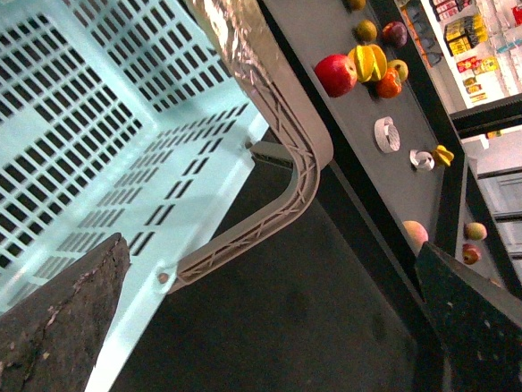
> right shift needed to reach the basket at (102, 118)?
No.
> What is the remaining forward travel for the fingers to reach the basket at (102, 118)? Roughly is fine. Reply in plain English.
Projected onto the approach axis, the distance from the fingertips to the basket at (102, 118) comes to 33 centimetres.
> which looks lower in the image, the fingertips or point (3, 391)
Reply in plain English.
Point (3, 391) is lower in the image.
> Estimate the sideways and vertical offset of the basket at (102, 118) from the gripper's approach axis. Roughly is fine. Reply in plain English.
The sideways and vertical offset from the gripper's axis to the basket at (102, 118) is 17 centimetres to the left and 8 centimetres down.
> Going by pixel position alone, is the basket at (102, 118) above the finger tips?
Yes.
